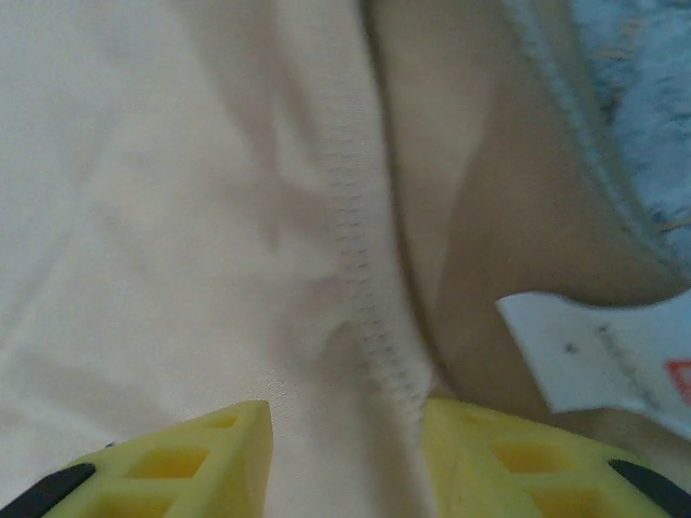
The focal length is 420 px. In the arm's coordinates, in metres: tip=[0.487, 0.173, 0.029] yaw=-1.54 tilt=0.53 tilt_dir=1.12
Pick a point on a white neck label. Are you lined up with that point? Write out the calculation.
White neck label: at (594, 351)
Spot straight below the gripper: (367, 401)
Error right in the image ≈ 0.045 m
Error up in the image ≈ 0.021 m
Image right, in the arm's axes = (cos(yaw), sin(yaw)) = (cos(-1.54), sin(-1.54)) = (0.031, -1.000)
Image up, in the arm's axes = (-sin(yaw), cos(yaw)) = (1.000, 0.031)
Move = error right * image right + error up * image up = 0.045 * (0.031, -1.000) + 0.021 * (1.000, 0.031) = (0.022, -0.044) m
Goal = tip + move = (0.487, 0.173) + (0.022, -0.044) = (0.509, 0.129) m
Length of the move = sqrt(0.022^2 + (-0.044)^2) = 0.049 m
Lined up (within 0.02 m)? 0.049 >= 0.02, so no
